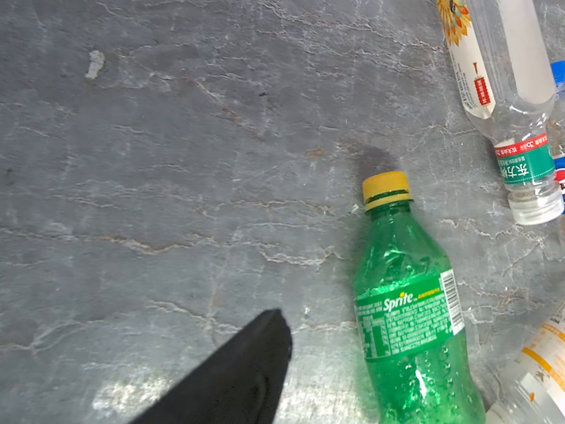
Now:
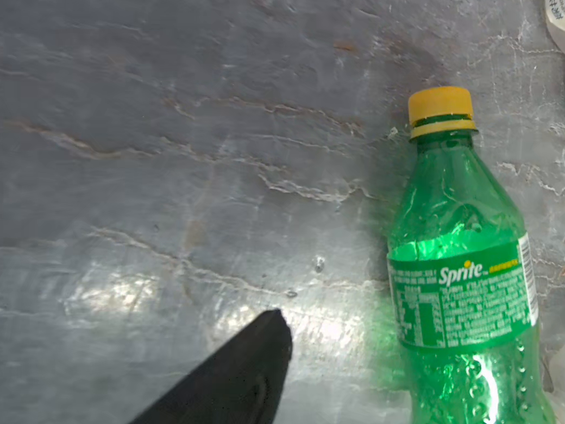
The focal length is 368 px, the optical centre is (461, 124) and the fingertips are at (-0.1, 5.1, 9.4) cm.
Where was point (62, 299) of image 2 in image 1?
[133, 353]
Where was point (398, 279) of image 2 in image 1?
[359, 313]
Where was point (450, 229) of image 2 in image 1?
[391, 272]
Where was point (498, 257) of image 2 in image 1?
[425, 287]
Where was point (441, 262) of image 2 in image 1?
[384, 295]
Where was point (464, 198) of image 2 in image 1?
[401, 249]
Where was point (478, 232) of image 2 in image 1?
[410, 271]
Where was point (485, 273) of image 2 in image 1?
[415, 299]
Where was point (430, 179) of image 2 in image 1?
[380, 239]
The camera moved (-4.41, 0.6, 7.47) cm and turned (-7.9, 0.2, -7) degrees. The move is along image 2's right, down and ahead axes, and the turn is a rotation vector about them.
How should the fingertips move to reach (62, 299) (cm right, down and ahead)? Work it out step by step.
Same point in image 1: (133, 353)
Lens distortion: small
Corrected for the turn = (133, 353) rotated by (7.9, -0.2, 7) degrees = (131, 251)
Shift in x = 131 - 62 = 69 px
Pixels from centre = 131 - 461 = -330 px
Depth = (focal length × move right - pixels from centre × move ahead) / shift = (368 × (-4.41) - (-330) × 7.47) / 69 = (-1622.88 - (-2465.1)) / 69 = 842.22 / 69 = 12.2 cm
Right of the camera ≈ -13.3 cm
Down from the camera ≈ 5.5 cm
Offset = (right, down, depth) - fingertips = (-13.3, 5.5, 12.2) - (-0.1, 5.1, 9.4) = (-13.2, 0.4, 2.8) cm
Is that point where the fingertips would close? no
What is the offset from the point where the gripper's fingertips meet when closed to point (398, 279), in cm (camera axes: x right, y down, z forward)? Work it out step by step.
Same point in image 1: (359, 313)
Lens distortion: small
Corrected for the turn = (359, 313) rotated by (7.9, -0.2, 7) degrees = (345, 240)
Shift in x = 345 - 398 = -53 px
Pixels from centre = 345 - 461 = -116 px
Depth = (focal length × move right - pixels from centre × move ahead) / shift = (368 × (-4.41) - (-116) × 7.47) / (-53) = (-1622.88 - (-866.52)) / (-53) = -756.36 / (-53) = 14.3 cm
Right of the camera ≈ -2.5 cm
Down from the camera ≈ 5.6 cm
Offset = (right, down, depth) - fingertips = (-2.5, 5.6, 14.3) - (-0.1, 5.1, 9.4) = (-2.4, 0.5, 4.9) cm
Is that point where the fingertips would close? no
